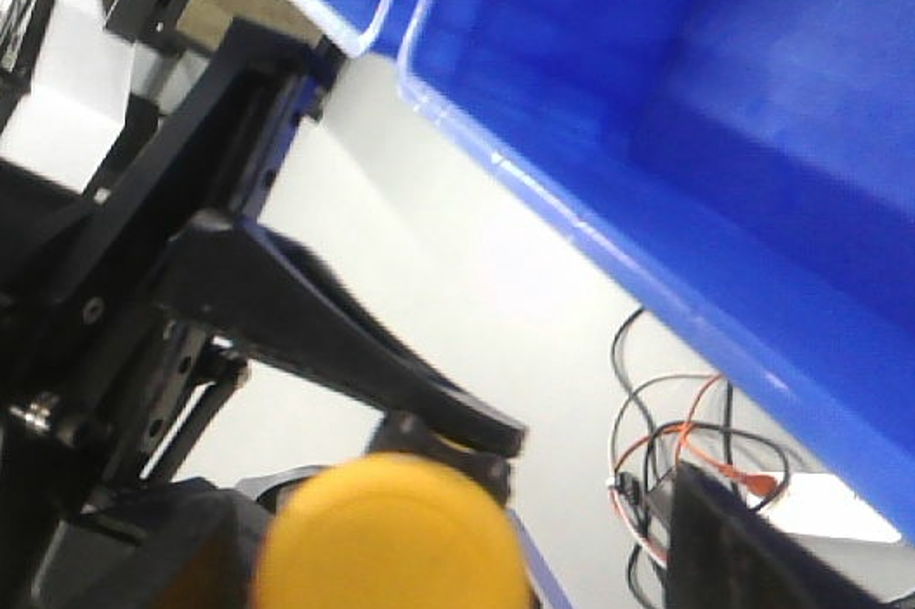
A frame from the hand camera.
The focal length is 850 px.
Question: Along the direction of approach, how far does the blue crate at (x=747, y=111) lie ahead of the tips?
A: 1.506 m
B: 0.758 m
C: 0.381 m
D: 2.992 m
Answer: C

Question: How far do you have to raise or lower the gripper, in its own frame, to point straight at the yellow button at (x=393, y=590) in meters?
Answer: Down by 0.002 m

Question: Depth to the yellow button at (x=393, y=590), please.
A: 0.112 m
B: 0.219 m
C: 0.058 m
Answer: A

